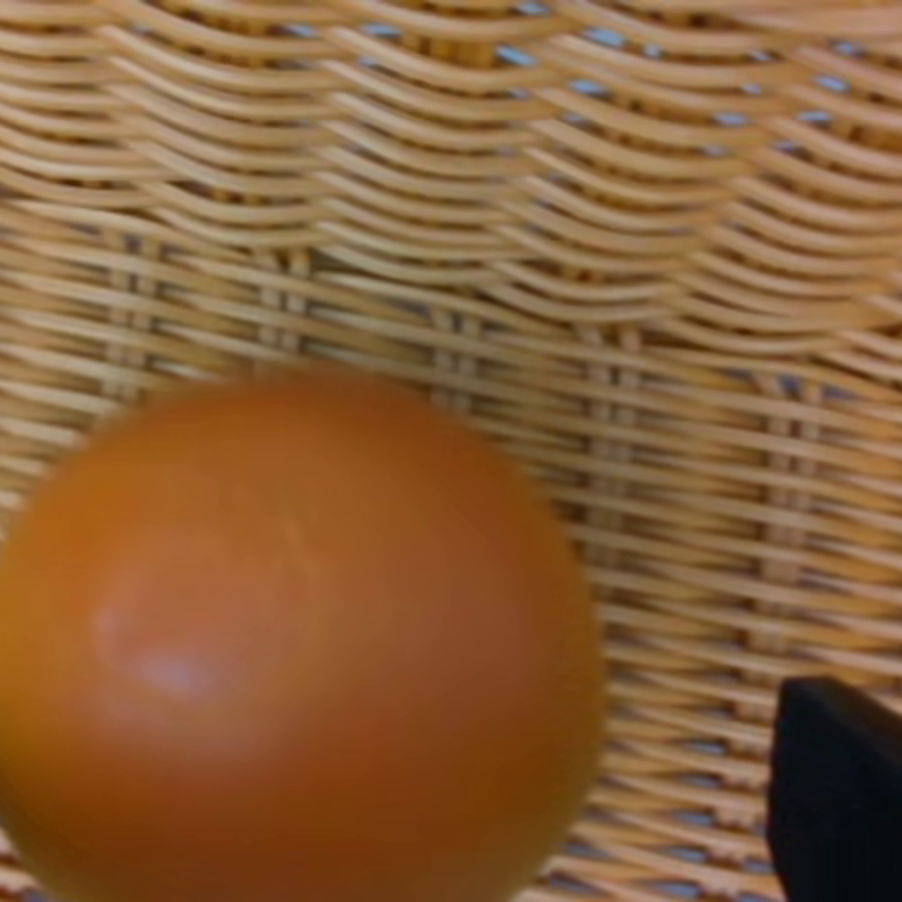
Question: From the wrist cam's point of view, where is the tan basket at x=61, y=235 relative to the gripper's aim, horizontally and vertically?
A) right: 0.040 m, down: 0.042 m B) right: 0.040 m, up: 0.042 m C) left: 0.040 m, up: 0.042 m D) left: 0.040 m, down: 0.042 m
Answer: C

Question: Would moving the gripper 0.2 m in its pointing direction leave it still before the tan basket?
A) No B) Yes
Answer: A

